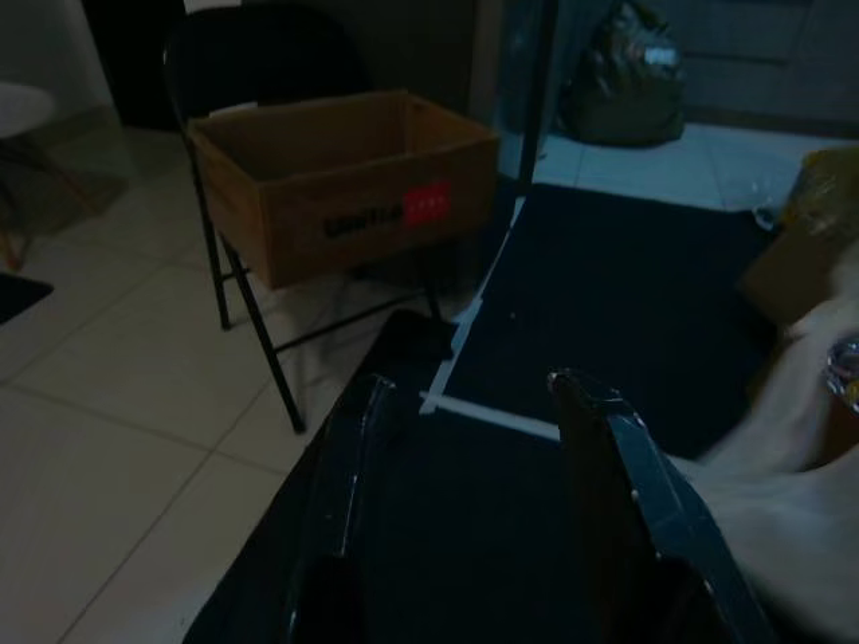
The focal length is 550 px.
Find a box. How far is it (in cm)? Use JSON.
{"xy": [297, 208], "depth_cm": 78.0}
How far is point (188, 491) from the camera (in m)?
1.001
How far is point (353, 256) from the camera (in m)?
0.884
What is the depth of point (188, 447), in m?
1.083
